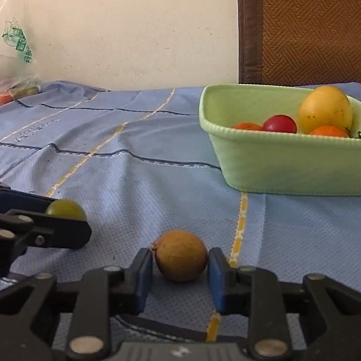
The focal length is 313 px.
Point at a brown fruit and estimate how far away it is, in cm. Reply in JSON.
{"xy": [182, 261], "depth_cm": 13.7}
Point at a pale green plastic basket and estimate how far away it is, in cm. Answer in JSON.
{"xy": [295, 168], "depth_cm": 20.5}
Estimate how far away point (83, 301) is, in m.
0.076
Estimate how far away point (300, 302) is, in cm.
8.6
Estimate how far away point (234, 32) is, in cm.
43.9
